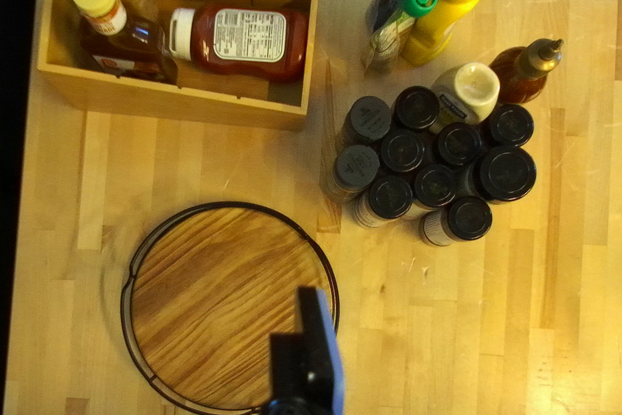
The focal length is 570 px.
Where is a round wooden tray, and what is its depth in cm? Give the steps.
Location: (221, 264)
Endpoints: (149, 381), (294, 223)
Apparent size = sqrt((294 - 149)**2 + (381 - 223)**2) = 214 px
True size ~ 24.5 cm
Depth = focal length * true size / apparent size = 570 * 24.5 / 214 = 65.3 cm
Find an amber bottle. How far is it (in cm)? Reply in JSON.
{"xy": [521, 65], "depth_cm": 53.6}
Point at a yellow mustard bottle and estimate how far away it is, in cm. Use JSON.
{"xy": [424, 49], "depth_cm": 63.8}
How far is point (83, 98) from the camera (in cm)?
64.0
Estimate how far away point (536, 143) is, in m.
0.67
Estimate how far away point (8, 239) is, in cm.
91.5
